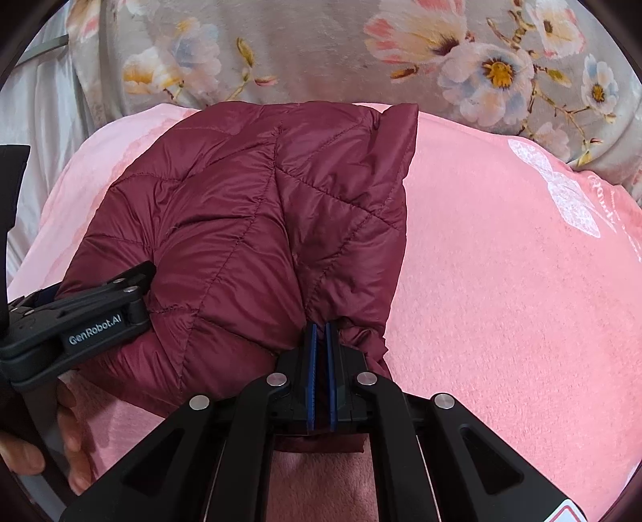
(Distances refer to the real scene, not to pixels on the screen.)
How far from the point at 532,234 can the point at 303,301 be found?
25.7 cm

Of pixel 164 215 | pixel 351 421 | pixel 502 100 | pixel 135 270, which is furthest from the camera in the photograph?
pixel 502 100

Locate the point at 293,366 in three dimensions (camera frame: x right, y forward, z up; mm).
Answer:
(-10, 86, -35)

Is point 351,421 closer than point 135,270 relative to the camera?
Yes

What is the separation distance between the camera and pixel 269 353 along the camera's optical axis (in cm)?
10.5

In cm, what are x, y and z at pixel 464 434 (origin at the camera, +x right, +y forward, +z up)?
(4.1, 5.1, -4.7)

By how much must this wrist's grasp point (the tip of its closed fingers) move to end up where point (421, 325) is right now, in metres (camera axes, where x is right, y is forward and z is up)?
(0.059, 0.010, 0.003)

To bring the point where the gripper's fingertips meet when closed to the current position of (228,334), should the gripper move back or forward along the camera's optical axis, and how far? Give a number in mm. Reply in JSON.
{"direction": "back", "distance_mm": 30}

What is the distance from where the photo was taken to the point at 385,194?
12.0 centimetres

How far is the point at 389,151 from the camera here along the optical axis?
12.9cm

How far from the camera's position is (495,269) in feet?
0.549

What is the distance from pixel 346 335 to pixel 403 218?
67 millimetres

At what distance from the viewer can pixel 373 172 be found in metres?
0.123

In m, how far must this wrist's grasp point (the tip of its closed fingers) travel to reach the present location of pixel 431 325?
0.067

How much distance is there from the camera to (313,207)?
0.407 feet

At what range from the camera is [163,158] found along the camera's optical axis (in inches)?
6.37

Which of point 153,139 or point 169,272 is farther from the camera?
point 153,139

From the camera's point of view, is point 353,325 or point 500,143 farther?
point 500,143

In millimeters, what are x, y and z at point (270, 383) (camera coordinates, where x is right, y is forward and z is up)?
(-17, 73, -36)

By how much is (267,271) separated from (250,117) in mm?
168

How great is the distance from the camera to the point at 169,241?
0.132 m

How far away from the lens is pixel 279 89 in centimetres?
39.0

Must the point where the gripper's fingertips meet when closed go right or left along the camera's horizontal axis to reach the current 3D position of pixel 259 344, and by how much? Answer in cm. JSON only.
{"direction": "left", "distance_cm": 2.8}

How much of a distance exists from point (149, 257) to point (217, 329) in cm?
9.3

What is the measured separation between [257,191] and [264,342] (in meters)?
0.082

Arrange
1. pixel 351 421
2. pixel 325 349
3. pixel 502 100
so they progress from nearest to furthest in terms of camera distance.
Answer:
pixel 351 421, pixel 325 349, pixel 502 100

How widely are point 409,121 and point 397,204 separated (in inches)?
2.83
